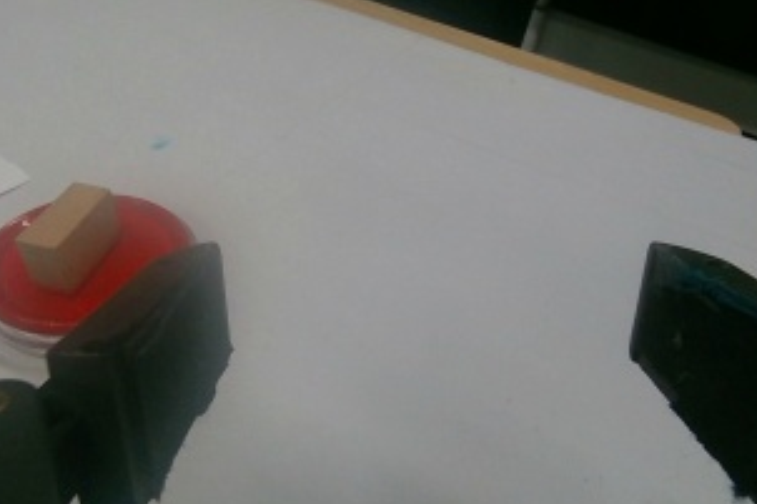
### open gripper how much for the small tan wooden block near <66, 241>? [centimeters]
It's about 2.6 centimeters across.

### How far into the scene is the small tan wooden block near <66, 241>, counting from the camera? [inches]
Its depth is about 7.2 inches.

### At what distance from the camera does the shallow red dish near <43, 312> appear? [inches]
Approximately 7.4 inches.

